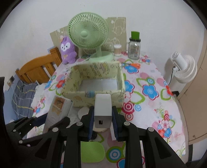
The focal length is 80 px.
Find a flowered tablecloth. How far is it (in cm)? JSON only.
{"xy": [148, 77], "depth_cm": 35.6}
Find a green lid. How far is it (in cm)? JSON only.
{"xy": [135, 35], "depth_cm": 35.6}
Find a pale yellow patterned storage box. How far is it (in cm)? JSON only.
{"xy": [93, 82], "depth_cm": 36.1}
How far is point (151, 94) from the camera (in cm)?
29.1
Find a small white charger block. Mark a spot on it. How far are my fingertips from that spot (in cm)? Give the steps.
Where the fingertips would meet: pixel (103, 110), depth ~ 12.9 cm
Small white charger block: pixel (103, 109), depth ~ 11.2 cm
Ahead = object depth - fingertip depth = 11.2 - 12.9 = -1.7 cm
Right of the fingertips ~ -0.1 cm
Down from the fingertips ~ -0.5 cm
Straight-line distance = sqrt(ahead**2 + right**2 + down**2) = sqrt((-1.7)**2 + (-0.1)**2 + (-0.5)**2) = 1.8 cm
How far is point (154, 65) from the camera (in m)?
0.42
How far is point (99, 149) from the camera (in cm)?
18.8
